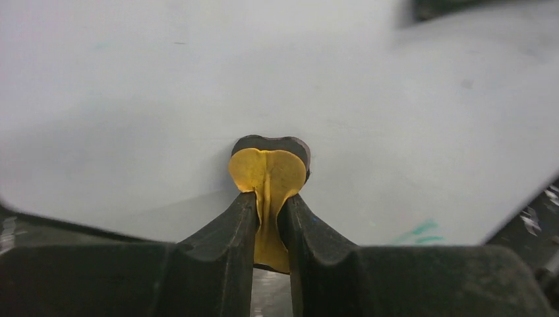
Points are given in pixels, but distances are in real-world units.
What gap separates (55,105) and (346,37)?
126 mm

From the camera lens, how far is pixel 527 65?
130mm

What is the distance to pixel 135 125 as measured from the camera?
5.01 inches

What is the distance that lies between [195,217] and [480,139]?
15.6 centimetres

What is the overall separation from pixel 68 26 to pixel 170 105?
0.151 ft

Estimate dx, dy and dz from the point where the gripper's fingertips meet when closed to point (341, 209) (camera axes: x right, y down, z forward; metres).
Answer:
(0.040, 0.010, 0.013)

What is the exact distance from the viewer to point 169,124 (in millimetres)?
129

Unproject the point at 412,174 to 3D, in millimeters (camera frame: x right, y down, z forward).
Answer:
(75, 7, 154)

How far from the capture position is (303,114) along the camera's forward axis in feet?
0.430

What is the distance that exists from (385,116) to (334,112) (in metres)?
0.025

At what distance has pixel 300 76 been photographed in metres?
0.123

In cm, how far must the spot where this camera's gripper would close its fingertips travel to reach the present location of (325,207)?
3.4

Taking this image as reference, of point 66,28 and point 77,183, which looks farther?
point 77,183

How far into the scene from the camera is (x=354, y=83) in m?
0.126

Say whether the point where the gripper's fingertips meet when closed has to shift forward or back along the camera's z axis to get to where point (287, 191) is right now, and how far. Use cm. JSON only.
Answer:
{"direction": "back", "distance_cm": 2.4}

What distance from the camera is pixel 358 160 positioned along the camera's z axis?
0.478 feet

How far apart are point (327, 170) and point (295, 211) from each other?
4.6 cm

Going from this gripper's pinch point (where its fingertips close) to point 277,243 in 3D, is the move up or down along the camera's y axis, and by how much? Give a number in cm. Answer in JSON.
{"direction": "down", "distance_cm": 2.0}

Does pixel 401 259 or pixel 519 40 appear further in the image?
pixel 519 40

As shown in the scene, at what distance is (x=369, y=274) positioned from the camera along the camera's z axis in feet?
0.102

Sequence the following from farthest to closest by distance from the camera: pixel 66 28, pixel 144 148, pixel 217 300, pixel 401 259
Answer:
pixel 144 148 > pixel 66 28 > pixel 217 300 > pixel 401 259

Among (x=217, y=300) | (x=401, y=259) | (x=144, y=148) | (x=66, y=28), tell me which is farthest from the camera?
(x=144, y=148)

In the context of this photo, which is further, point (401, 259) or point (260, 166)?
point (260, 166)

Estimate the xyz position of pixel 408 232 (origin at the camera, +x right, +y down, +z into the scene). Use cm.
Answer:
(8.3, 4.4, 17.6)

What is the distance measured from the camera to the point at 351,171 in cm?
14.9

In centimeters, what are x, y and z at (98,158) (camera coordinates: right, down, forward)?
(-8.2, -0.1, 13.2)

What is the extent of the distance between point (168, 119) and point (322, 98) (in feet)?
0.229
